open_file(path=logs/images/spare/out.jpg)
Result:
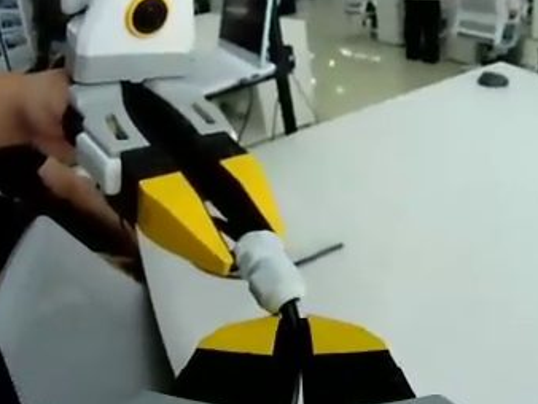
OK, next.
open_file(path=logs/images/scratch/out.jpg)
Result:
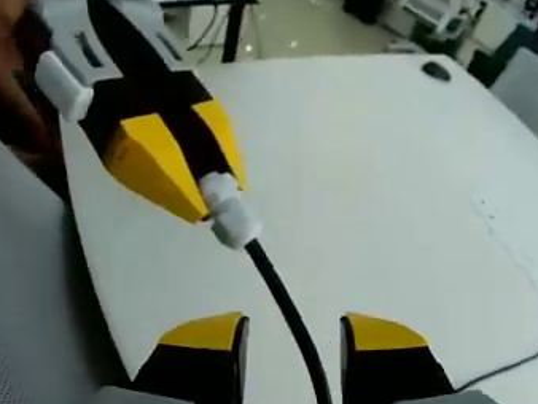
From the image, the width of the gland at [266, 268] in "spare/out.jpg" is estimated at 2 cm.
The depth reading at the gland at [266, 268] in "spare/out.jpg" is 12 cm.
